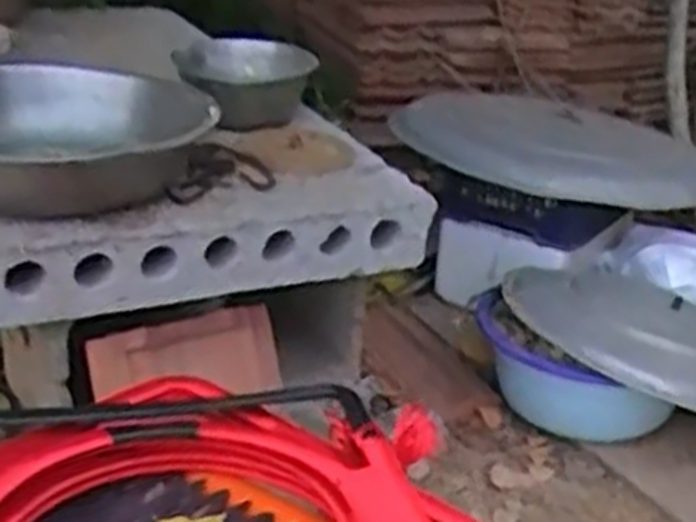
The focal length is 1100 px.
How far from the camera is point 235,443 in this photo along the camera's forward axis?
863 millimetres

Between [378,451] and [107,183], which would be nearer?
[378,451]

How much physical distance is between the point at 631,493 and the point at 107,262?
79.4cm

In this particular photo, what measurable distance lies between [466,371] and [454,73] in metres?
1.00

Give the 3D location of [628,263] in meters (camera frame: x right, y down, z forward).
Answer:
(0.485, 0.005, 1.869)

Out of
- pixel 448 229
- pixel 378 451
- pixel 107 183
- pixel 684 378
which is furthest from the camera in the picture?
pixel 448 229

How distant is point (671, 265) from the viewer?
1843 mm

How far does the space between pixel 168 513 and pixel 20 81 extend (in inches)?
25.40

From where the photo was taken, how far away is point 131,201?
1102 mm

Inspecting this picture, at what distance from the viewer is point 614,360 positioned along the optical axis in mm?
1480

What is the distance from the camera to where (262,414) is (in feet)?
2.88

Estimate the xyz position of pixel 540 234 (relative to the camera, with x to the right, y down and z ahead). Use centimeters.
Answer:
(32.6, -4.5, 184.1)

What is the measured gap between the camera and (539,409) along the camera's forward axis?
1554 mm

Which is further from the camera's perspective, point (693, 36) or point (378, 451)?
point (693, 36)

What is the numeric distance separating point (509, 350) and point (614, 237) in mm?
505

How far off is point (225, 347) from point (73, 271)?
0.696ft

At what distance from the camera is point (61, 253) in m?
1.06

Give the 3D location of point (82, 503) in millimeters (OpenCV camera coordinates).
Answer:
(-196, 180, 832)

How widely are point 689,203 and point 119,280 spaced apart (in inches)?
45.07

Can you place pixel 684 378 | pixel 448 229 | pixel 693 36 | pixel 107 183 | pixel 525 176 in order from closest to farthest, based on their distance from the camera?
pixel 107 183, pixel 684 378, pixel 525 176, pixel 448 229, pixel 693 36

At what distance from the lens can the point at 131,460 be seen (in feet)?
2.80

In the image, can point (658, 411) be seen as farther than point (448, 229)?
No

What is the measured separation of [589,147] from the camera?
5.814 feet
